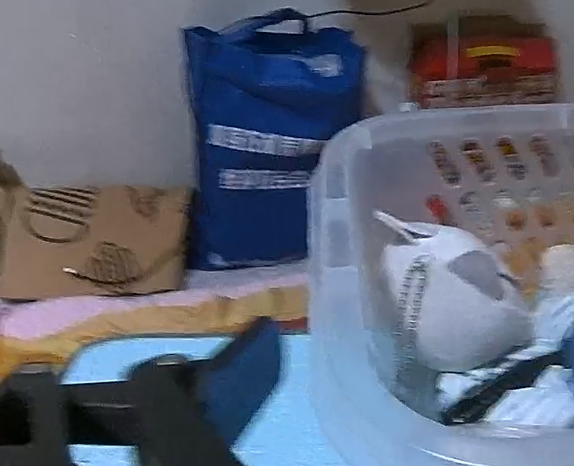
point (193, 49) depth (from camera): 0.882 m
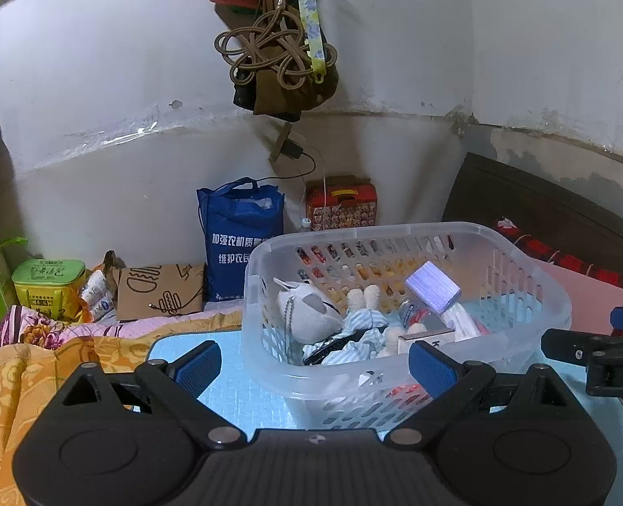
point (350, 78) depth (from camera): 0.954 m
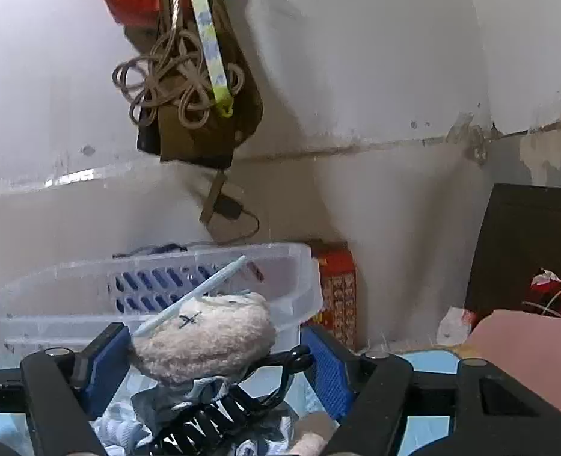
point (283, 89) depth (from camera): 1.184 m
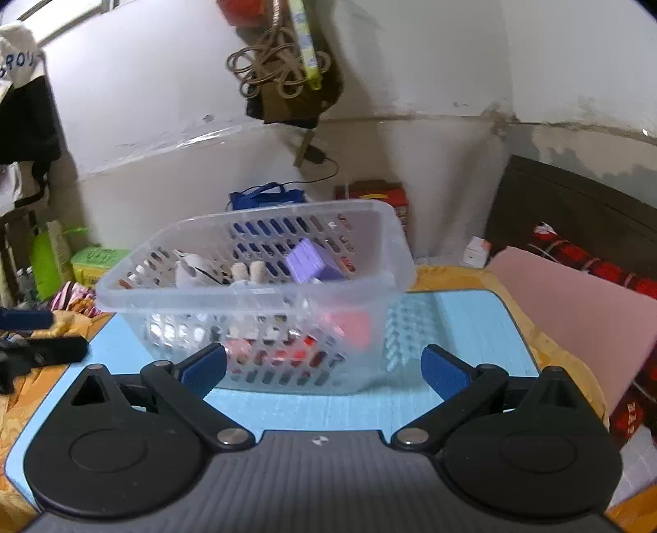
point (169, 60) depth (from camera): 0.787 m
